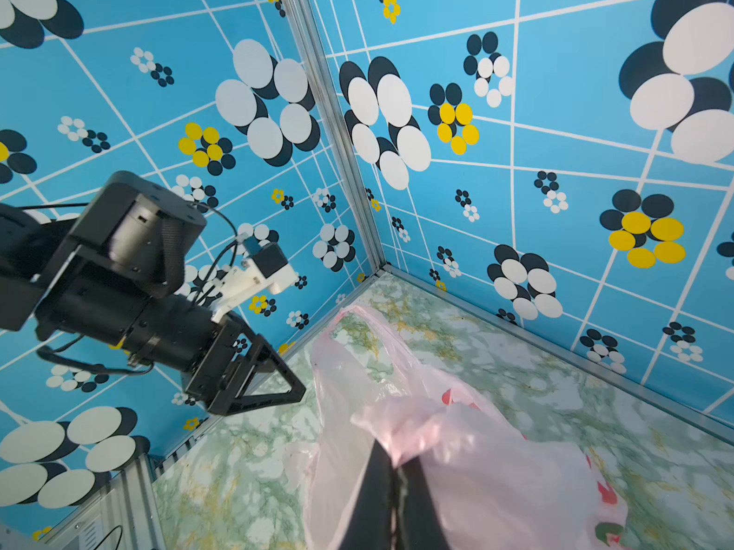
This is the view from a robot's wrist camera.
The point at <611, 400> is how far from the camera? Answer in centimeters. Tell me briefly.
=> Maybe 52.5 cm.
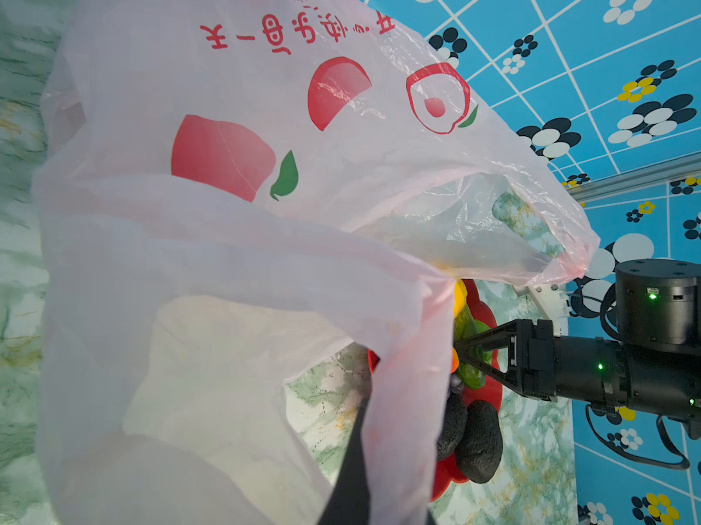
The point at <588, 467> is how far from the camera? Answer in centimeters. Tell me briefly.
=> Maybe 67.1 cm.
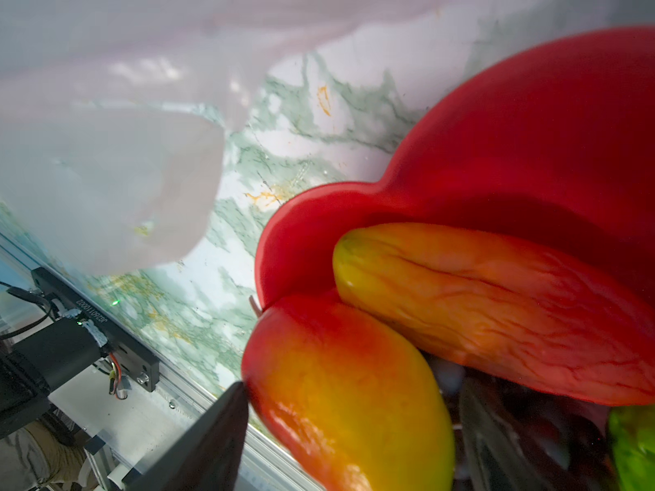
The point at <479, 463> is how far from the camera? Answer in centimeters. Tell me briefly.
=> Maybe 7.9 cm.
